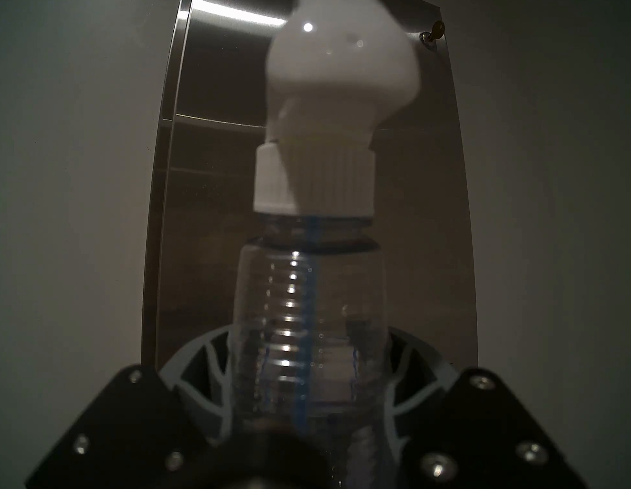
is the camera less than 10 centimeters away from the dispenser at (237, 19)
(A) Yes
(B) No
(B)
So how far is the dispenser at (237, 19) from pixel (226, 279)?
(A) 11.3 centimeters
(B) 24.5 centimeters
(B)
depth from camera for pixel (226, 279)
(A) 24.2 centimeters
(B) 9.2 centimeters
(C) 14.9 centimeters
(A)
